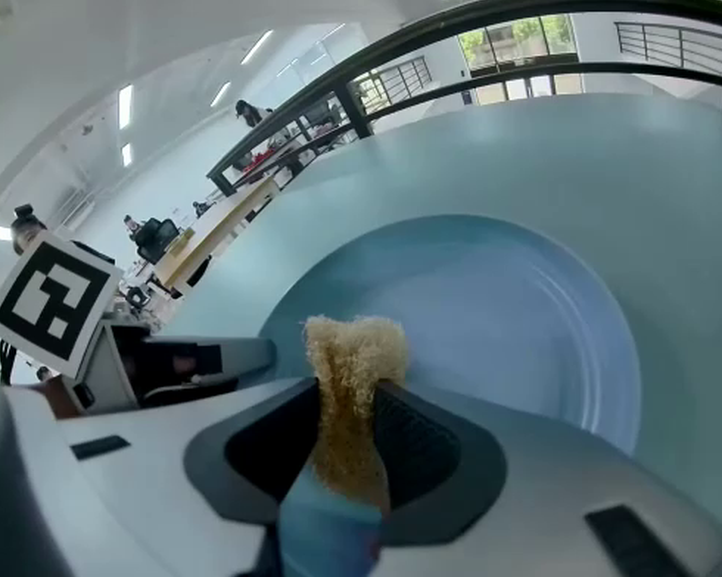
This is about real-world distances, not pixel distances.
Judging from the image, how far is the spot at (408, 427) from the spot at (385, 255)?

Approximately 14.7 centimetres.

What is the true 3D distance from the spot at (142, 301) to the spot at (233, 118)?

Approximately 515.4 centimetres.

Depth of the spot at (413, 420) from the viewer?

Approximately 7.6 centimetres.

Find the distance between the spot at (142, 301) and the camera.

Approximately 349.7 centimetres.

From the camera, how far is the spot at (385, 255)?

Approximately 20.0 centimetres.

